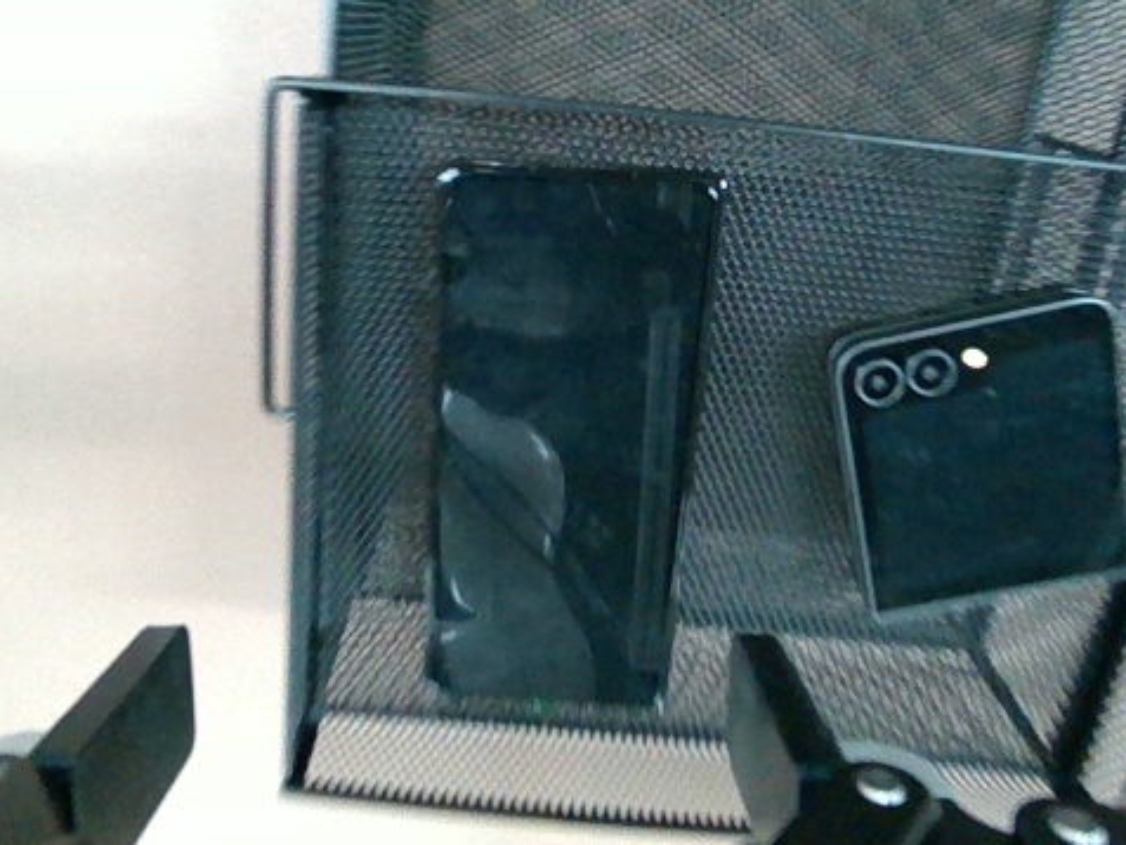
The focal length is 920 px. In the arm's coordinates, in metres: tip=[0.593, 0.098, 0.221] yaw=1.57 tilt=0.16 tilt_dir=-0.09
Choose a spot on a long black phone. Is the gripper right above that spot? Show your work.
Long black phone: at (570, 437)
Spot straight below the gripper: (492, 447)
Offset right in the picture ≈ 0.021 m
Offset up in the picture ≈ 0.003 m
Picture right, in the arm's axes = (cos(yaw), sin(yaw)) = (cos(1.57), sin(1.57)) = (0.001, 1.000)
Picture up, in the arm's axes = (-sin(yaw), cos(yaw)) = (-1.000, 0.001)
Move = offset right · picture right + offset up · picture up = 0.021 · (0.001, 1.000) + 0.003 · (-1.000, 0.001) = (-0.003, 0.021) m
Target = tip + move = (0.593, 0.098) + (-0.003, 0.021) = (0.590, 0.119) m
Length of the move = √((-0.003)² + 0.021²) = 0.021 m
Lined up (within 0.02 m)? 0.021 ≥ 0.02, so no
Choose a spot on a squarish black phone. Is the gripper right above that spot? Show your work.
Squarish black phone: at (994, 452)
Spot straight below the gripper: (492, 447)
Offset right in the picture ≈ 0.132 m
Offset up in the picture ≈ 0.004 m
Picture right, in the arm's axes = (cos(yaw), sin(yaw)) = (cos(1.57), sin(1.57)) = (0.001, 1.000)
Picture up, in the arm's axes = (-sin(yaw), cos(yaw)) = (-1.000, 0.001)
Move = offset right · picture right + offset up · picture up = 0.132 · (0.001, 1.000) + 0.004 · (-1.000, 0.001) = (-0.004, 0.132) m
Target = tip + move = (0.593, 0.098) + (-0.004, 0.132) = (0.589, 0.230) m
Length of the move = √((-0.004)² + 0.132²) = 0.132 m
Lined up (within 0.02 m)? 0.132 ≥ 0.02, so no
